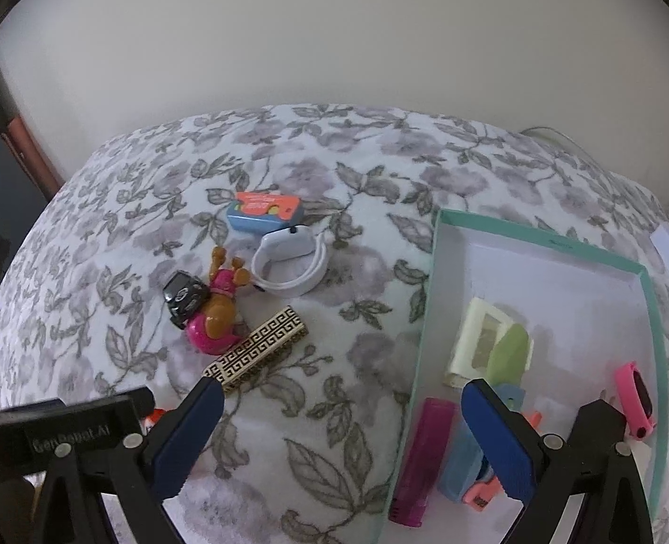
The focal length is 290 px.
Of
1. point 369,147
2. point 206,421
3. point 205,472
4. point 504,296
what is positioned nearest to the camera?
point 206,421

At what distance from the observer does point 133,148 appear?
18.10 inches

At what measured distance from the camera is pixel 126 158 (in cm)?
43.7

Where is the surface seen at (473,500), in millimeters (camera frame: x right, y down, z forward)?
(72, 117, 102)

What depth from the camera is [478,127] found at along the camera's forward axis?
1.084 ft

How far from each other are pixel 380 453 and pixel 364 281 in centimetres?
12.3

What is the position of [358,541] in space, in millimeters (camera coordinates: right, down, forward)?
(13, 160, 117)

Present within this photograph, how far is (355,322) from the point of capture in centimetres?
20.0

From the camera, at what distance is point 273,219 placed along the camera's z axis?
0.240 meters

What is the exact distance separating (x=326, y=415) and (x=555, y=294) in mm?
201

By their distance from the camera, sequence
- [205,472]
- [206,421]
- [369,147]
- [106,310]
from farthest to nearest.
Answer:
[369,147], [106,310], [205,472], [206,421]

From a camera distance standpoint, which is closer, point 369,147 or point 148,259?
point 148,259

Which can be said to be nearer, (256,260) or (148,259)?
(256,260)

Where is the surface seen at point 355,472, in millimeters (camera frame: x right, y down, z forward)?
(12, 120, 144)

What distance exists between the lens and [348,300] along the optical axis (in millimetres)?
211

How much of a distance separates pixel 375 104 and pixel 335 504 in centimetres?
48.9

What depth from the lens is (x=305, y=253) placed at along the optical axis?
0.234 m

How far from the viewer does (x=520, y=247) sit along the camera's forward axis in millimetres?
208

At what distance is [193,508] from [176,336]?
0.138 meters

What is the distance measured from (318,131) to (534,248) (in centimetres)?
28.9

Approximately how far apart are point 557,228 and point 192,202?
396 millimetres

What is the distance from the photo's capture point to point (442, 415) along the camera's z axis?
0.487ft
